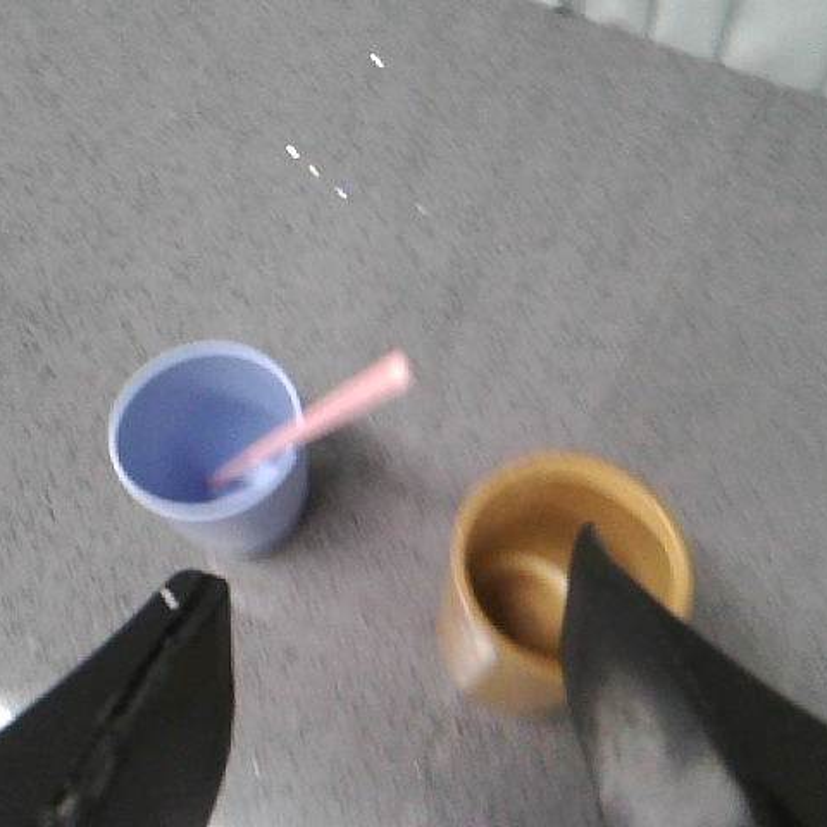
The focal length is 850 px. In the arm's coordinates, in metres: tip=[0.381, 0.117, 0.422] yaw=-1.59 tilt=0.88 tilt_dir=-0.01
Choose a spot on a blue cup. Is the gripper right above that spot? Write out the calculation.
Blue cup: at (202, 400)
Where the gripper would land: (413, 802)
Error right in the image ≈ -0.090 m
Error up in the image ≈ 0.160 m
Image right, in the arm's axes = (cos(yaw), sin(yaw)) = (cos(-1.59), sin(-1.59)) = (-0.019, -1.000)
Image up, in the arm's axes = (-sin(yaw), cos(yaw)) = (1.000, -0.019)
Move = error right × image right + error up × image up = -0.090 × (-0.019, -1.000) + 0.160 × (1.000, -0.019) = (0.162, 0.087) m
Target = tip + move = (0.381, 0.117) + (0.162, 0.087) = (0.543, 0.204) m
Distance to move = √(0.162² + 0.087²) = 0.184 m
Lined up (within 0.02 m)? 0.184 ≥ 0.02, so no
